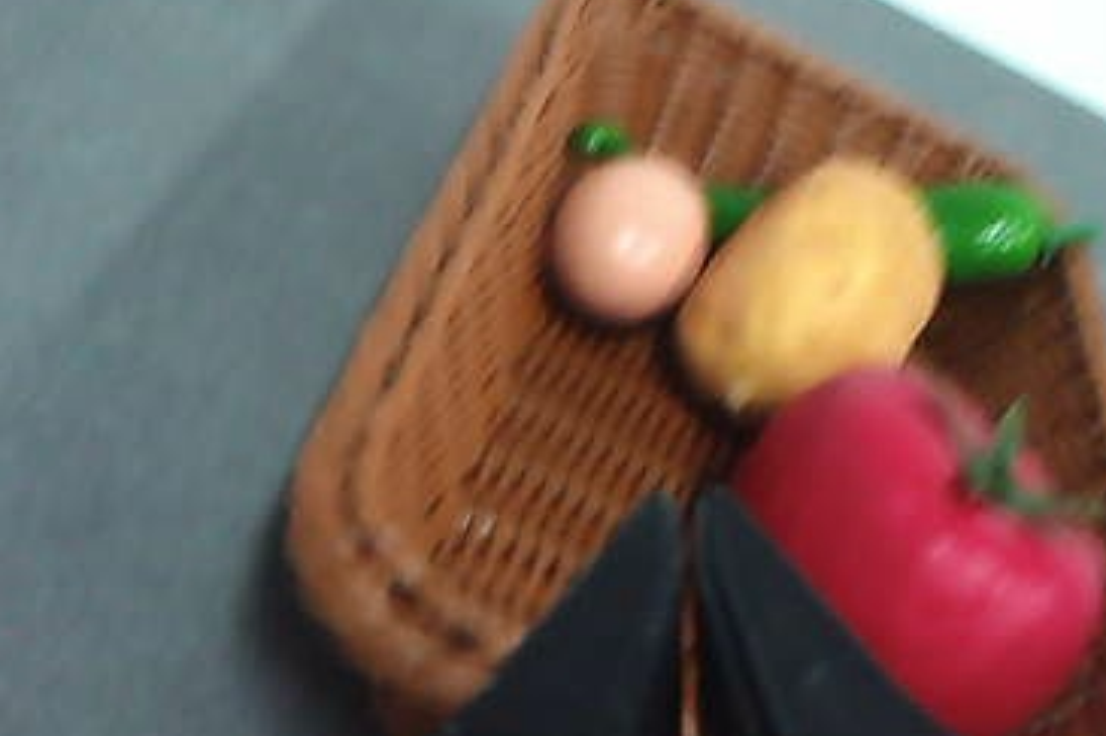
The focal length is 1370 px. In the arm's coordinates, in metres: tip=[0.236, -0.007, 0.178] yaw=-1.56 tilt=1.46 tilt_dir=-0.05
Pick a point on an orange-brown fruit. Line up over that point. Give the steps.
Orange-brown fruit: pixel (813, 280)
Spot straight below the gripper: below the image
Offset right in the image ≈ 0.071 m
Offset up in the image ≈ 0.202 m
Image right, in the arm's axes = (cos(yaw), sin(yaw)) = (cos(-1.56), sin(-1.56)) = (0.011, -1.000)
Image up, in the arm's axes = (-sin(yaw), cos(yaw)) = (1.000, 0.011)
Move = offset right · image right + offset up · image up = 0.071 · (0.011, -1.000) + 0.202 · (1.000, 0.011) = (0.203, -0.069) m
New position = tip + move = (0.236, -0.007) + (0.203, -0.069) = (0.439, -0.076) m
Distance to move = √(0.203² + (-0.069)²) = 0.214 m
Lined up already (within 0.02 m)? 0.214 ≥ 0.02, so no
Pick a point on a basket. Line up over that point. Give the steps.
Basket: pixel (453, 413)
Spot straight below the gripper: below the image
Offset right in the image ≈ -0.002 m
Offset up in the image ≈ 0.150 m
Image right, in the arm's axes = (cos(yaw), sin(yaw)) = (cos(-1.56), sin(-1.56)) = (0.011, -1.000)
Image up, in the arm's axes = (-sin(yaw), cos(yaw)) = (1.000, 0.011)
Move = offset right · image right + offset up · image up = -0.002 · (0.011, -1.000) + 0.150 · (1.000, 0.011) = (0.150, 0.004) m
New position = tip + move = (0.236, -0.007) + (0.150, 0.004) = (0.386, -0.003) m
Distance to move = √(0.150² + 0.004²) = 0.150 m
Lined up already (within 0.02 m)? 0.150 ≥ 0.02, so no
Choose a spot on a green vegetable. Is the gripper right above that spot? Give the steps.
Green vegetable: pixel (1001, 231)
Spot straight below the gripper: below the image
Offset right in the image ≈ 0.148 m
Offset up in the image ≈ 0.289 m
Image right, in the arm's axes = (cos(yaw), sin(yaw)) = (cos(-1.56), sin(-1.56)) = (0.011, -1.000)
Image up, in the arm's axes = (-sin(yaw), cos(yaw)) = (1.000, 0.011)
Move = offset right · image right + offset up · image up = 0.148 · (0.011, -1.000) + 0.289 · (1.000, 0.011) = (0.291, -0.145) m
New position = tip + move = (0.236, -0.007) + (0.291, -0.145) = (0.527, -0.152) m
Distance to move = √(0.291² + (-0.145)²) = 0.325 m
Lined up (within 0.02 m)? 0.325 ≥ 0.02, so no
